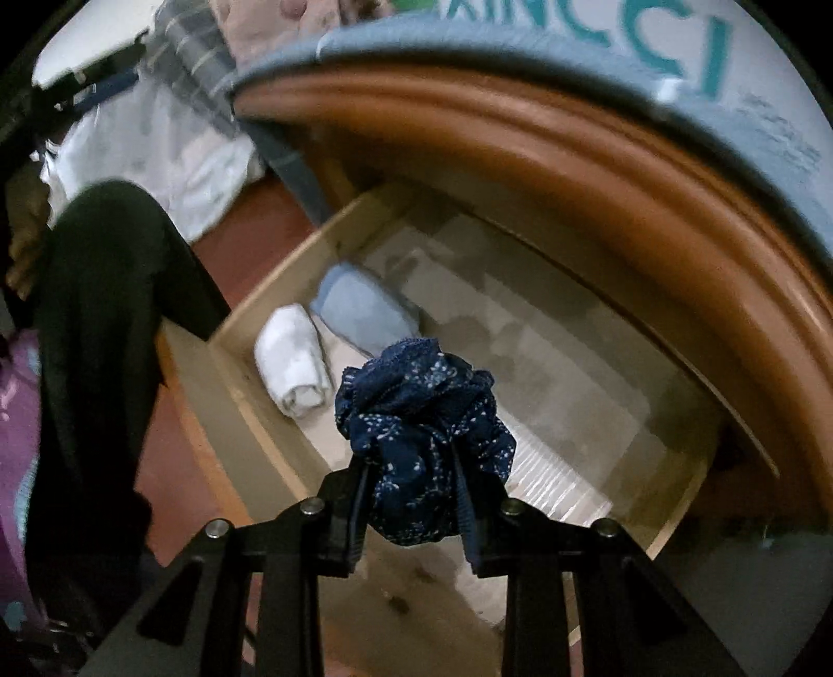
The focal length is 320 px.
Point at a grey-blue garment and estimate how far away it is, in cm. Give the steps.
Pixel: (357, 309)
Edges: (347, 341), (384, 287)
Span in the image = sqrt((384 - 347)^2 + (341 - 287)^2) = 65 px
Real span: about 6.1 cm
Depth = focal length * real span / span in the image = 320 * 6.1 / 65 = 30.0 cm
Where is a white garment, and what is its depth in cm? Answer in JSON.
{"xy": [287, 351], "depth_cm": 27.9}
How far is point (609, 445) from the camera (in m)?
0.238
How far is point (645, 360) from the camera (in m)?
0.254
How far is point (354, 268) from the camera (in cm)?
30.7
